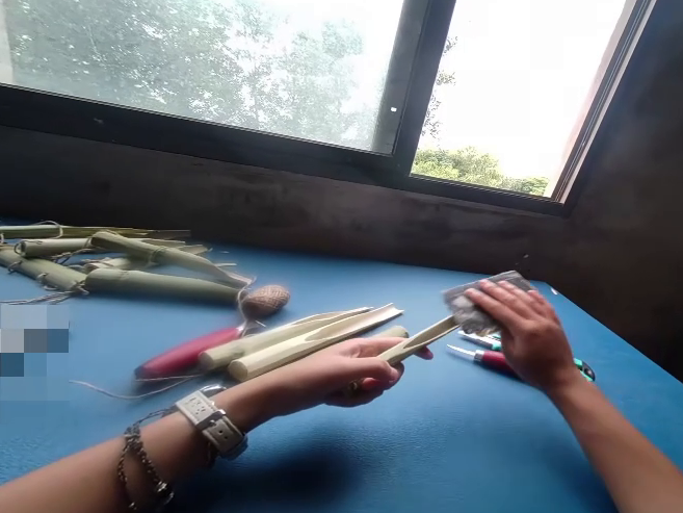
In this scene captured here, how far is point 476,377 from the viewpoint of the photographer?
356 millimetres

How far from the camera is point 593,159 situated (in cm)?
61.0

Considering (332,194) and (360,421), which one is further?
(332,194)

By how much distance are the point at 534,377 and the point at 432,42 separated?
764 mm

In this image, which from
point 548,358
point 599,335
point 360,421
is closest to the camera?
point 548,358

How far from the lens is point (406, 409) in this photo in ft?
1.038

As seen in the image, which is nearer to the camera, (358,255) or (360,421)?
(360,421)

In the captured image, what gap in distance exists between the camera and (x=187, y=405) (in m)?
0.253

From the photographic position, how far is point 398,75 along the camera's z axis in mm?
629

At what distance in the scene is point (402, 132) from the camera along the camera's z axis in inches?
26.50

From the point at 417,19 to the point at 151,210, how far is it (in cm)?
73.8

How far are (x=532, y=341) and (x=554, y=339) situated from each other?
2.2 cm

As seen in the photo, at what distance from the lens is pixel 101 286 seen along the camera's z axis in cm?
51.4

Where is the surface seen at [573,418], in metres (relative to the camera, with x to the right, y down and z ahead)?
(0.188, 0.179, 0.235)

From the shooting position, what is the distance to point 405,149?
68.2 cm

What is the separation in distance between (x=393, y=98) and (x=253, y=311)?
0.594m

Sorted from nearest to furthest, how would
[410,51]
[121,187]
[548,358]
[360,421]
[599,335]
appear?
[548,358] → [360,421] → [599,335] → [410,51] → [121,187]

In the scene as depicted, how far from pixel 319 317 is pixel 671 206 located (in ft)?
2.897

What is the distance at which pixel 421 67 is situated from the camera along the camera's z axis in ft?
1.991

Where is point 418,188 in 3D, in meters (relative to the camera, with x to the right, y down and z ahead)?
(0.169, -0.203, 0.704)

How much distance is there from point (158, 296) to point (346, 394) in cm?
33.2

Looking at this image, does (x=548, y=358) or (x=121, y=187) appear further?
(x=121, y=187)

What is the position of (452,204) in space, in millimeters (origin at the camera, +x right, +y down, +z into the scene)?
(251, -160, 708)
